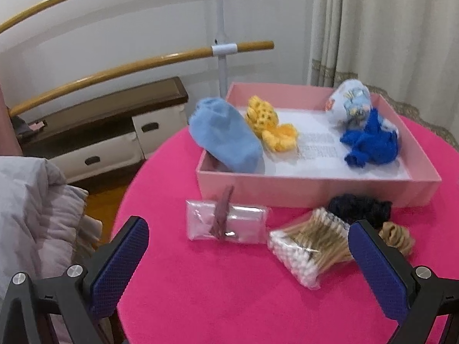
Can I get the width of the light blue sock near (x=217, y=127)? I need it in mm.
About 116 mm.

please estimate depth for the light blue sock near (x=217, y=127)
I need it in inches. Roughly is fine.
14 in from the camera.

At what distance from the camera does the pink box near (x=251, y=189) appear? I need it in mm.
Depth: 301 mm.

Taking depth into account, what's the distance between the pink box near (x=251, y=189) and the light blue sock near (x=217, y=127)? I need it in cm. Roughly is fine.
10 cm

